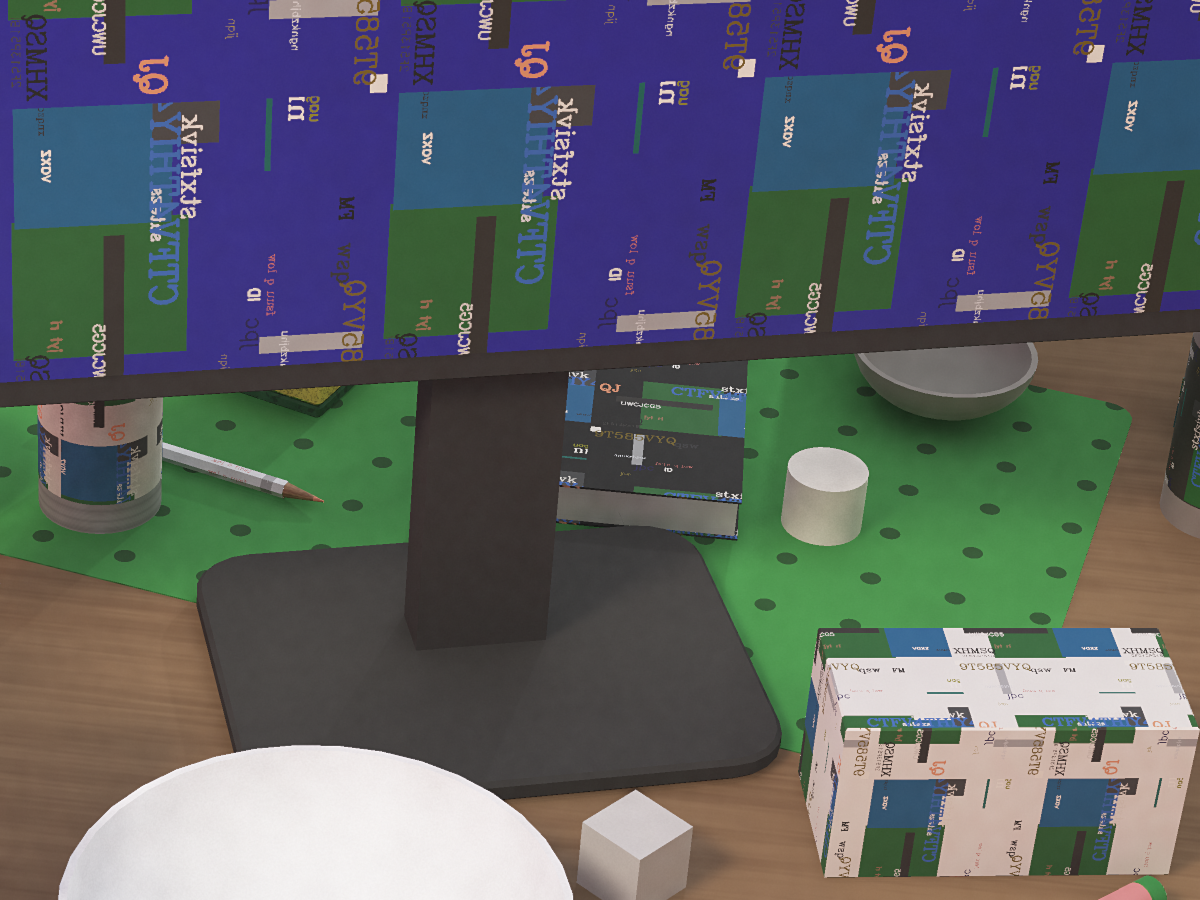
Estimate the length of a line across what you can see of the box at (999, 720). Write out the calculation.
Real size: about 9.6 cm
Edge pixels: (999, 628), (999, 875)
Size in the image = 875 - 628 = 247 px
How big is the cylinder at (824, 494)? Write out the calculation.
Real size: about 4.4 cm
Edge pixels: (817, 544), (831, 448)
Size in the image = sqrt((831 - 817)^2 + (544 - 448)^2) = 97 px
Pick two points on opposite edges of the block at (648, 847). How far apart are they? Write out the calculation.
Real size: about 4.1 cm
Edge pixels: (581, 841), (689, 851)
Size in the image = sqrt((689 - 581)^2 + (851 - 841)^2) = 108 px
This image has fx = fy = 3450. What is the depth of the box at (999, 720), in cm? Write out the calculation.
Depth = focal length * real size / size in the image = 3450 * 9.6 / 247 = 134.1 cm
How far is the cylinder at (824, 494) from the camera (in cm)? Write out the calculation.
Depth = focal length * real size / size in the image = 3450 * 4.4 / 97 = 156.5 cm
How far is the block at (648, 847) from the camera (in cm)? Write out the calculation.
Depth = focal length * real size / size in the image = 3450 * 4.1 / 108 = 131.0 cm
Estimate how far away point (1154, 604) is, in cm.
150.9
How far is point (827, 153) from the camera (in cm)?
132.4
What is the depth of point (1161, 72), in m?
1.342
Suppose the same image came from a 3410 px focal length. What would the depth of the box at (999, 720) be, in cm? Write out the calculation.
Depth = focal length * real size / size in the image = 3410 * 9.6 / 247 = 132.5 cm
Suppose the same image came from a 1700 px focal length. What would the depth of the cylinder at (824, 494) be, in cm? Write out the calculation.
Depth = focal length * real size / size in the image = 1700 * 4.4 / 97 = 77.1 cm
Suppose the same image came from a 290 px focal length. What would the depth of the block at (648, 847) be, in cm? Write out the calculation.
Depth = focal length * real size / size in the image = 290 * 4.1 / 108 = 11.0 cm
